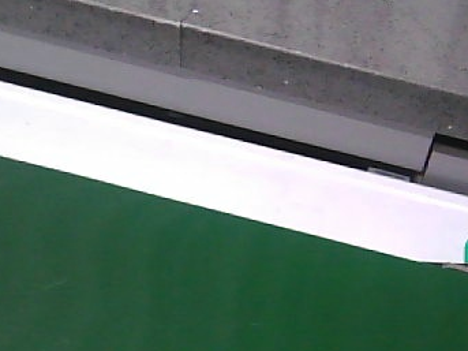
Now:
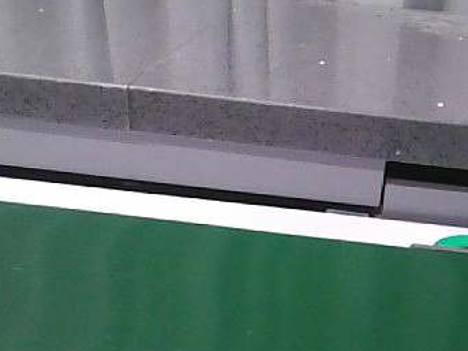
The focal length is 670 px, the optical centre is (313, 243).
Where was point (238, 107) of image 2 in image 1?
[291, 60]
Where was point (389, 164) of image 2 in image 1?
[438, 136]
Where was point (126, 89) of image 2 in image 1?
[178, 26]
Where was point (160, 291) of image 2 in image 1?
[196, 300]
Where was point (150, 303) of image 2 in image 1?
[186, 315]
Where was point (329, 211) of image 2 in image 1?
[370, 169]
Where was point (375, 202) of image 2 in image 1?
[419, 167]
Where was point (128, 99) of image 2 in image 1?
[180, 36]
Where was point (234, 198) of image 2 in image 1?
[275, 144]
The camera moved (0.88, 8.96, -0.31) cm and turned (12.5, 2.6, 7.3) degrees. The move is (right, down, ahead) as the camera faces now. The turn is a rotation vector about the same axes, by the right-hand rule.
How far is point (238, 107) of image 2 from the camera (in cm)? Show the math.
Same point in image 1: (291, 60)
Lens distortion: small
Corrected for the turn = (291, 60) rotated by (-12.5, -2.6, -7.3) degrees = (248, 216)
Shift in y = 216 - 107 = 109 px
Pixels from centre = 216 - 243 = -27 px
Depth = (focal length * move down - pixels from centre * move ahead) / shift = (670 * 8.96 - (-27) * (-0.31)) / 109 = (6003.2 - 8.37) / 109 = 5994.83 / 109 = 55.0 cm
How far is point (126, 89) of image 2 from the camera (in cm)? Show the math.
Same point in image 1: (178, 26)
Lens distortion: small
Corrected for the turn = (178, 26) rotated by (-12.5, -2.6, -7.3) degrees = (136, 197)
Shift in y = 197 - 89 = 108 px
Pixels from centre = 197 - 243 = -46 px
Depth = (focal length * move down - pixels from centre * move ahead) / shift = (670 * 8.96 - (-46) * (-0.31)) / 108 = (6003.2 - 14.26) / 108 = 5988.94 / 108 = 55.5 cm
